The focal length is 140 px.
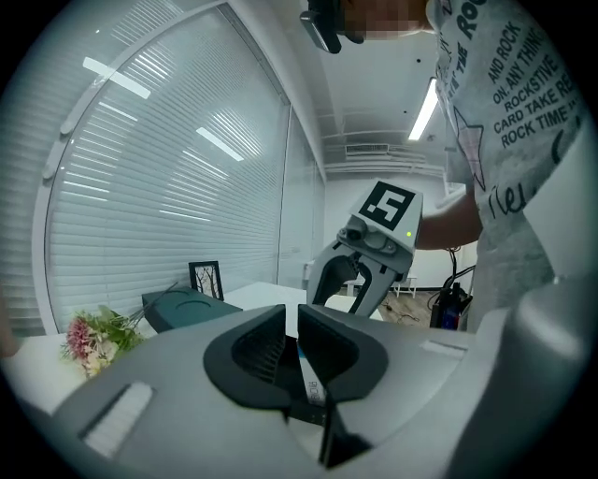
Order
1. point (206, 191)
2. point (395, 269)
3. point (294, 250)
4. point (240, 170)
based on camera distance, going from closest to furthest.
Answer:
point (395, 269) < point (206, 191) < point (240, 170) < point (294, 250)

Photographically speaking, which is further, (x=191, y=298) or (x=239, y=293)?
(x=239, y=293)

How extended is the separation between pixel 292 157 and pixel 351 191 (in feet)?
7.92

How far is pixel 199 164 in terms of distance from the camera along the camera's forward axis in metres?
0.42

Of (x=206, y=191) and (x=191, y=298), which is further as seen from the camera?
(x=206, y=191)

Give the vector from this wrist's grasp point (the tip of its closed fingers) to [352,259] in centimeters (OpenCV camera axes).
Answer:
(7.0, -2.3, 7.8)

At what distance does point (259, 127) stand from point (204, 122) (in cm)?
41.9

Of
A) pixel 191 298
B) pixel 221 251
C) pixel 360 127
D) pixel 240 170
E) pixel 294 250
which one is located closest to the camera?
pixel 191 298

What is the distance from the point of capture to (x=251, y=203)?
0.73 metres

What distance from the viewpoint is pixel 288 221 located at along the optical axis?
3.886ft

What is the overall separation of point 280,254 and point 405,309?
271.4 centimetres

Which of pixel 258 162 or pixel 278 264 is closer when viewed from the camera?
pixel 258 162

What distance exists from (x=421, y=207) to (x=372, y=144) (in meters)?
3.39

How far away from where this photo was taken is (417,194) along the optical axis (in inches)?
5.01

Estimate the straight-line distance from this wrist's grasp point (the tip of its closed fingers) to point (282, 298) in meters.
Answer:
0.53

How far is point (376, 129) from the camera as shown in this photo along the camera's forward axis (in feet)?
7.86

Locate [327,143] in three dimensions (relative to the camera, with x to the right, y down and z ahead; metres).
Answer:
(0.711, -2.211, 2.902)

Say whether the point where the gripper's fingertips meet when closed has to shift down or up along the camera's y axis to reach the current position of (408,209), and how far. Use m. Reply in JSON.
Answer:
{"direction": "up", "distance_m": 0.085}

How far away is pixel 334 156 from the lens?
3.09 meters

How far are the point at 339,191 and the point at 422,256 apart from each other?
2.78m

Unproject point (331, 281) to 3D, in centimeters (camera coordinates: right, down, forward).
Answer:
(5.2, 6.6, 20.6)

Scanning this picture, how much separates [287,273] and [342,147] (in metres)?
3.27

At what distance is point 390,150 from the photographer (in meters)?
2.58

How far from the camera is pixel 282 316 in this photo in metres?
0.10

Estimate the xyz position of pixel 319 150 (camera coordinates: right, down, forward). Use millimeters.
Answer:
(419, -1679, 2422)

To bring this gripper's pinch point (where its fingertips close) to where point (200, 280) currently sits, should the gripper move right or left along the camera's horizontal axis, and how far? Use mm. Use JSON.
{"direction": "left", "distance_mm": 336}

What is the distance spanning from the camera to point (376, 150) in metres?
2.50
